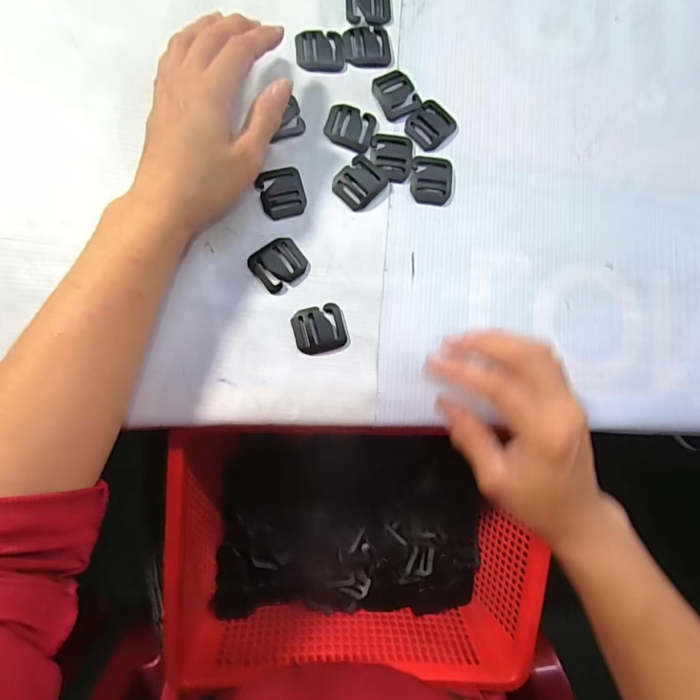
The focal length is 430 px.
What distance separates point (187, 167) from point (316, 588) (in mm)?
362

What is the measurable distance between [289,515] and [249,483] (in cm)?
4.8

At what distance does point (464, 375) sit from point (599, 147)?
23.9 centimetres

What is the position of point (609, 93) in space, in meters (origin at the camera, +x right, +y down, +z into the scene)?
(0.209, -0.207, 0.355)

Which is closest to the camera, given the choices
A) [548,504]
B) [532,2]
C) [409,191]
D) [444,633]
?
[548,504]

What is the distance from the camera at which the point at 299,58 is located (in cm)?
31.8

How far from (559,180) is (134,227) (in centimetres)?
30.4

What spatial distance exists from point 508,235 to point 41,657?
1.202ft

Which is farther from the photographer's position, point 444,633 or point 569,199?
point 444,633

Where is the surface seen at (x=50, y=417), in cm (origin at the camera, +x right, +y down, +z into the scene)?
(-14.9, 3.4, 20.7)

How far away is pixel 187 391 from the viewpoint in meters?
0.28

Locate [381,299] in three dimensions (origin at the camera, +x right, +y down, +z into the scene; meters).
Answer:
(0.022, -0.036, 0.304)

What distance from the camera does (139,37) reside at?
0.30m

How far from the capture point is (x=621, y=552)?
0.818ft

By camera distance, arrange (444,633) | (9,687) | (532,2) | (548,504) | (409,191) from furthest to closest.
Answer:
(444,633) → (532,2) → (409,191) → (548,504) → (9,687)

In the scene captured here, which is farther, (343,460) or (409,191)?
(343,460)

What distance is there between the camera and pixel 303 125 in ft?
1.02

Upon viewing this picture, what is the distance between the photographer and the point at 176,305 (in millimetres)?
280

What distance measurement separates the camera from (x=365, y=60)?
327 mm

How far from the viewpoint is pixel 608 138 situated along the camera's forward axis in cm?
34.7

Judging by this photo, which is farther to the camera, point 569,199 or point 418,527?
point 418,527

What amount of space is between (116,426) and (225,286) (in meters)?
0.11

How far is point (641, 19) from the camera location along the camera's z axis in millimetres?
370
